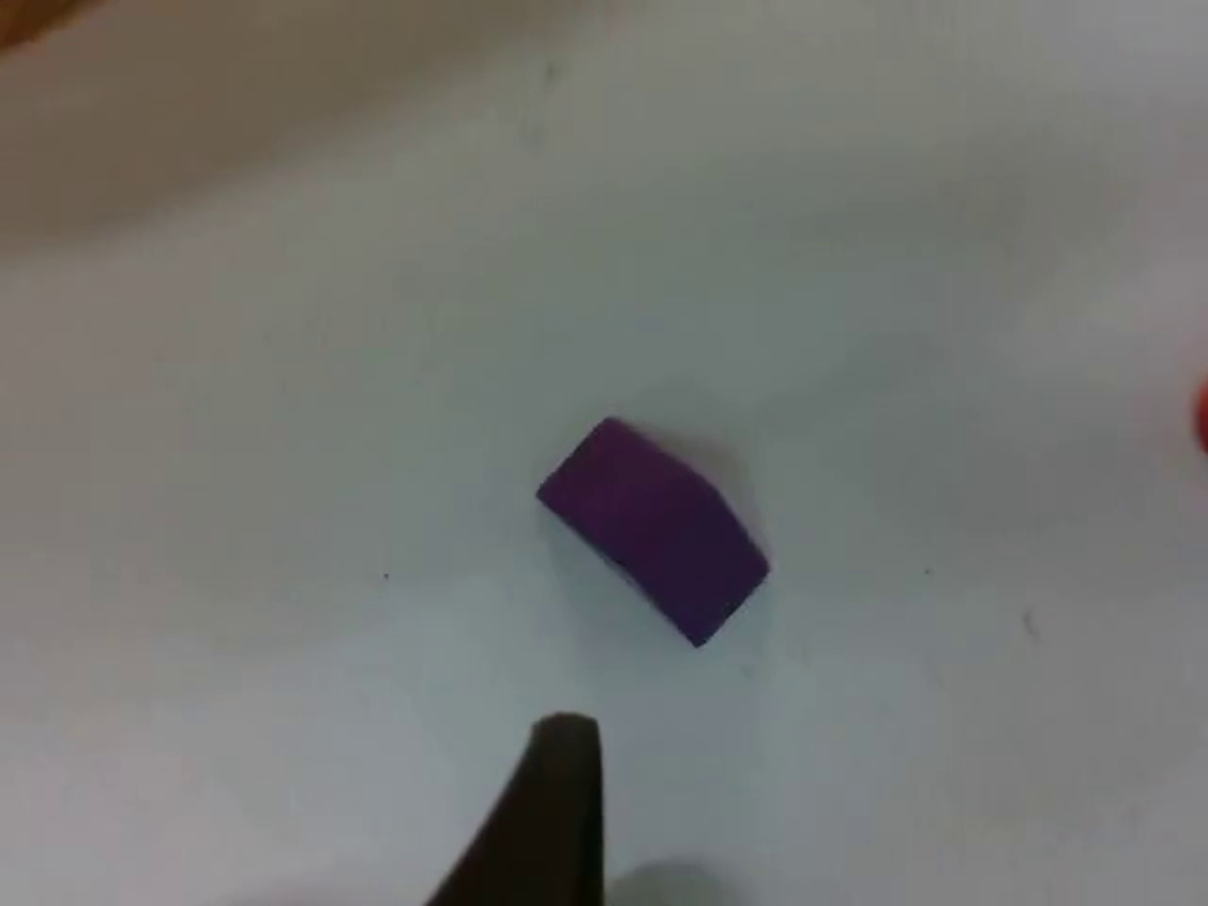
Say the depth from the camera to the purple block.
287 millimeters

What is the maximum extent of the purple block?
60 millimeters

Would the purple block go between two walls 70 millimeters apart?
yes

